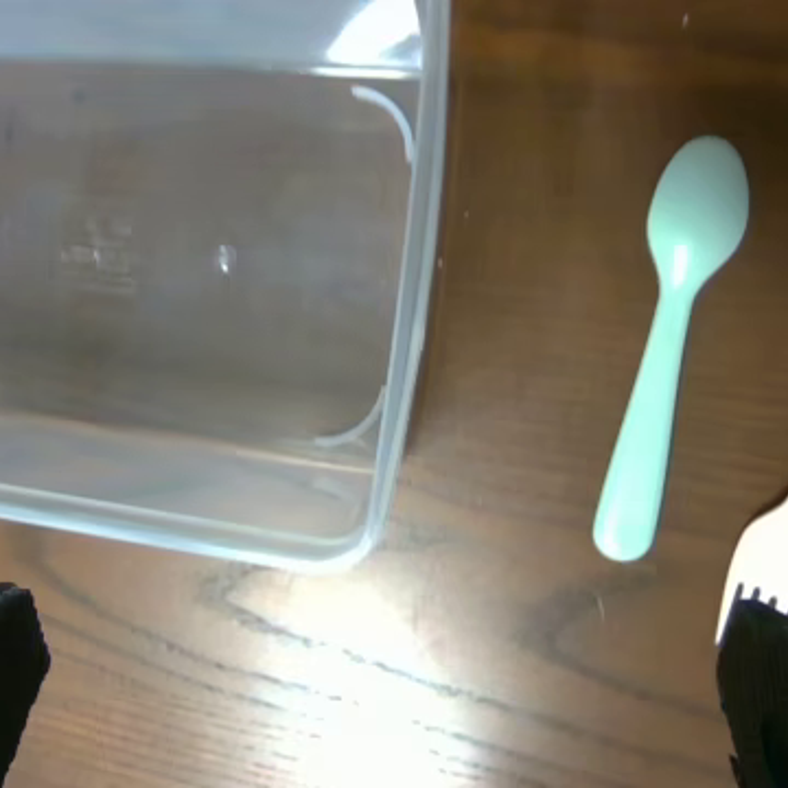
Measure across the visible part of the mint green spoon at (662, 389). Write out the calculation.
Actual size ≈ 15.8 cm
Opposite edges: (629, 560), (713, 139)
Size in pixels = √((713 − 629)² + (560 − 139)²) = 429 px
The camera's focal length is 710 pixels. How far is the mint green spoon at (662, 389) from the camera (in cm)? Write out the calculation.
Depth = focal length × actual size ÷ size in pixels = 710 × 15.8 ÷ 429 = 26.1 cm
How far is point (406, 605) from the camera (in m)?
0.293
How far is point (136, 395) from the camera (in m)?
0.312
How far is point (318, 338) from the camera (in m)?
0.293
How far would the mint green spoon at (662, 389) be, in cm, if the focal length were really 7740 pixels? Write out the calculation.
Depth = focal length × actual size ÷ size in pixels = 7740 × 15.8 ÷ 429 = 285.1 cm
